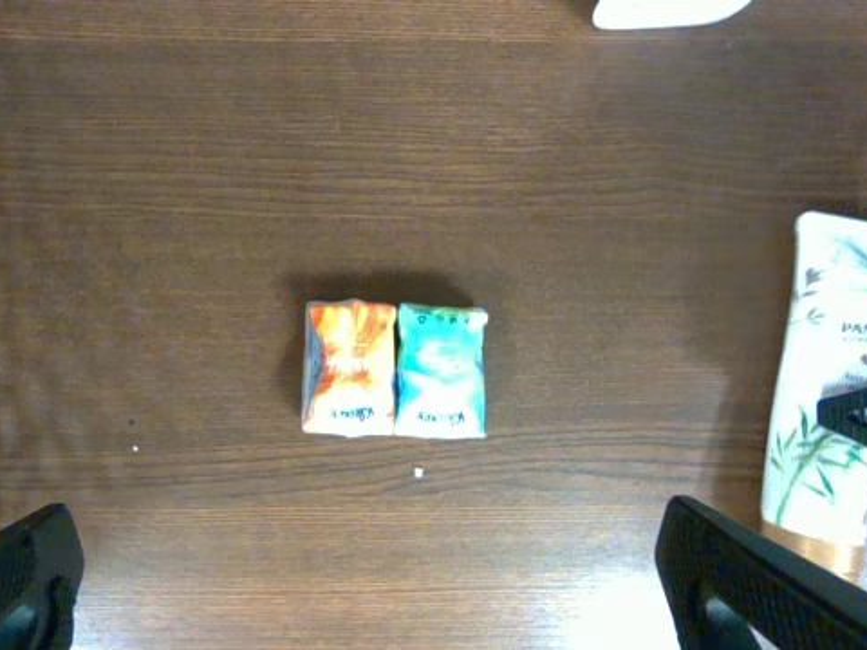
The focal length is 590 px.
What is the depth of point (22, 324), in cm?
34.8
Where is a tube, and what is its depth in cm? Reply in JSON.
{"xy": [864, 264], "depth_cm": 35.2}
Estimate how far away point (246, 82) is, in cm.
34.6
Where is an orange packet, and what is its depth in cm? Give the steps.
Position in the image: (349, 351)
Edge pixels: (348, 300), (348, 436)
Span in the image = 436 − 300 = 136 px
Physical span ≈ 7.7 cm
Distance from the camera = focal length × physical span / span in the image = 590 × 7.7 / 136 = 33.4 cm
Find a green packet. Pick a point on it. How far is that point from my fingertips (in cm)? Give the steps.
Where the fingertips would meet: pixel (368, 533), depth ≈ 9.5 cm
Green packet: pixel (441, 331), depth ≈ 32.5 cm
Ahead = object depth − fingertip depth = 32.5 − 9.5 = 23.0 cm
Right of the fingertips ≈ 3.8 cm
Down from the fingertips ≈ -3.1 cm
Total distance = √(ahead² + right² + down²) = √(23.0² + 3.8² + (-3.1)²) = 23.5 cm
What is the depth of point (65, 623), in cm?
9.2
